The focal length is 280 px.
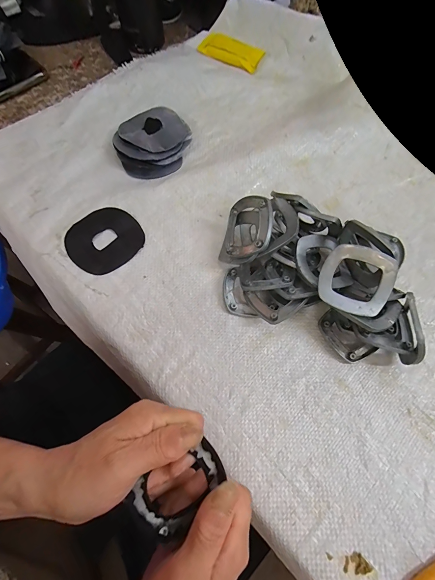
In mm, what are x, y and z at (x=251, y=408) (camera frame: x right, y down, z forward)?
(31, 109, 262)

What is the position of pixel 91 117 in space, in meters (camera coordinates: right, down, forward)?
(-0.175, -0.240, 0.393)

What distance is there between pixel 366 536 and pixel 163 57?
0.64m

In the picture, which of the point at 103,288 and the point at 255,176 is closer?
the point at 103,288

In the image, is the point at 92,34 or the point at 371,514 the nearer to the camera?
the point at 371,514

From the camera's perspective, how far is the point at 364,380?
0.899ft

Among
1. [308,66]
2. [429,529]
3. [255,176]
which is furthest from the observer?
[308,66]

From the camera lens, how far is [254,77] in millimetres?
443

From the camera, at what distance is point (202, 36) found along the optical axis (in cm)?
46.5

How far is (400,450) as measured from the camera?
0.830ft

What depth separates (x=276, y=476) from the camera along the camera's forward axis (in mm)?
242

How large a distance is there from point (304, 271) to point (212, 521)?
204mm

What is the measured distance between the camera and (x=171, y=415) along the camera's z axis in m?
0.20

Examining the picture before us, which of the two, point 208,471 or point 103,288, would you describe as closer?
point 208,471

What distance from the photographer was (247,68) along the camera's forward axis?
0.45 meters

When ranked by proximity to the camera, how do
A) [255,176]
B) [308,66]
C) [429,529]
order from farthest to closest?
[308,66], [255,176], [429,529]

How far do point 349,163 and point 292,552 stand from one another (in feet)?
1.39

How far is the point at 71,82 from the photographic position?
1.421ft

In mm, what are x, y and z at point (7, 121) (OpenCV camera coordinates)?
(-291, -233, 391)

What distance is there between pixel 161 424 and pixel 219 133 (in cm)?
37.3

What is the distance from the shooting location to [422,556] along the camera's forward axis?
223mm

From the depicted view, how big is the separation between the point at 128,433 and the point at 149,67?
50.5 cm

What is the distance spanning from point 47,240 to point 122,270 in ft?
0.31
